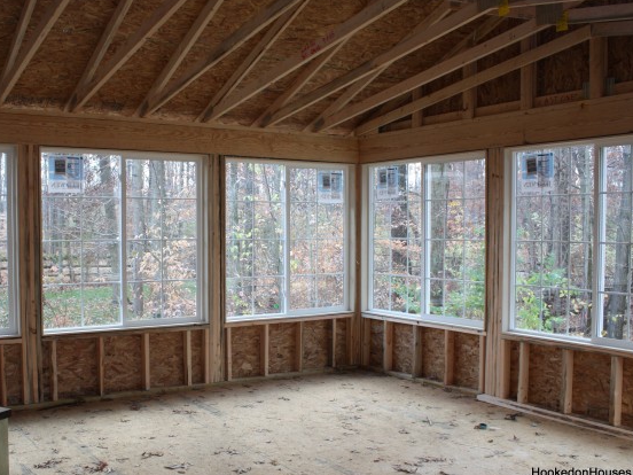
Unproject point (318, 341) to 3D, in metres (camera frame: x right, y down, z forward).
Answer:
(0.02, 1.20, 7.52)

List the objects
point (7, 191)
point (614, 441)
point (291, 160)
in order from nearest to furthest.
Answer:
point (614, 441) → point (7, 191) → point (291, 160)

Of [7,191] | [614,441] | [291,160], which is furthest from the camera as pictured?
[291,160]

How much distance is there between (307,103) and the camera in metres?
6.34

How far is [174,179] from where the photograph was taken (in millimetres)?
6680

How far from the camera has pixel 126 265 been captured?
20.9 feet

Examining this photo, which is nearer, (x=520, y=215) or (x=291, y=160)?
(x=520, y=215)

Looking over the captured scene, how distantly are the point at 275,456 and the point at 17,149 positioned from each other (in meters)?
3.60

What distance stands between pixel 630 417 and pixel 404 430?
5.93 ft

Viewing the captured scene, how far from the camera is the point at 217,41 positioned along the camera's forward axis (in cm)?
578

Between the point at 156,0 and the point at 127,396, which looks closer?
the point at 156,0

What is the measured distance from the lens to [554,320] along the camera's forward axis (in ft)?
19.1

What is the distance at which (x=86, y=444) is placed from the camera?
4.95m

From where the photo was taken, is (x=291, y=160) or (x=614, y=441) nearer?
(x=614, y=441)

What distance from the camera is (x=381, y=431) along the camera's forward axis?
5.26m

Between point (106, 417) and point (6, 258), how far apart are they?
1.72 m

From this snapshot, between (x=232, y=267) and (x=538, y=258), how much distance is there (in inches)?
123

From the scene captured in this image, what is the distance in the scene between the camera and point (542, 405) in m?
5.85

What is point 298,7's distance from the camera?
5.05m

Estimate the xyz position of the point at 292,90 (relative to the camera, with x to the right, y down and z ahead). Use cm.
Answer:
(-23, -146, 646)

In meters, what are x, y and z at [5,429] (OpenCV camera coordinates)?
(-1.96, 1.21, 4.09)

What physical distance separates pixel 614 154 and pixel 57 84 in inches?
191

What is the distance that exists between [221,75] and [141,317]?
2522 mm
